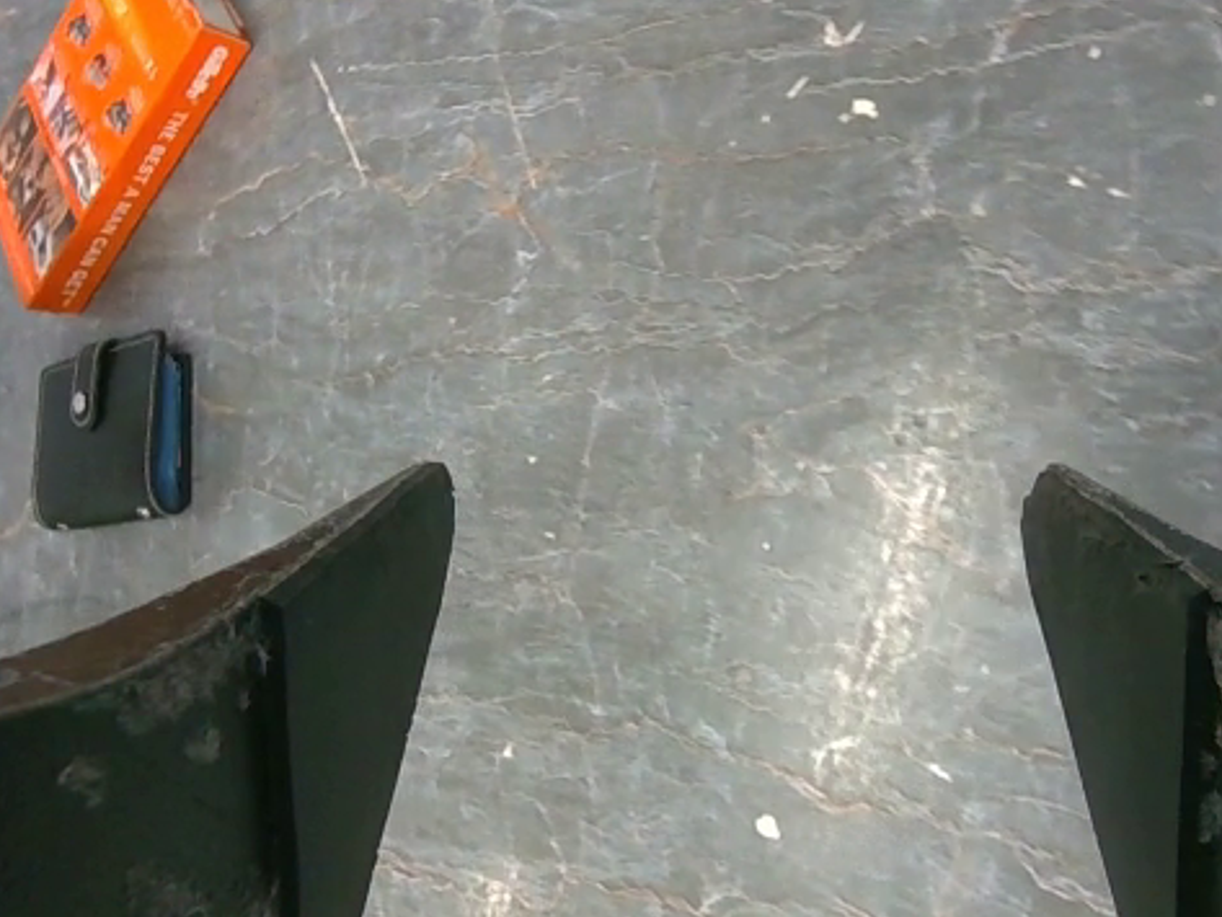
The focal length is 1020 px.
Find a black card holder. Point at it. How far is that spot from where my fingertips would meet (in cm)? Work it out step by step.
Where the fingertips would meet: at (732, 487), depth ≈ 14.9 cm
Black card holder: at (112, 455), depth ≈ 44.2 cm
Ahead = object depth - fingertip depth = 44.2 - 14.9 = 29.3 cm
Right of the fingertips ≈ -27.7 cm
Down from the fingertips ≈ 2.1 cm
Straight-line distance = √(ahead² + right² + down²) = √(29.3² + (-27.7)² + 2.1²) = 40.4 cm
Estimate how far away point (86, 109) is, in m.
0.459
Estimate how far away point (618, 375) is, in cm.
32.2
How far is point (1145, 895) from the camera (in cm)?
10.7
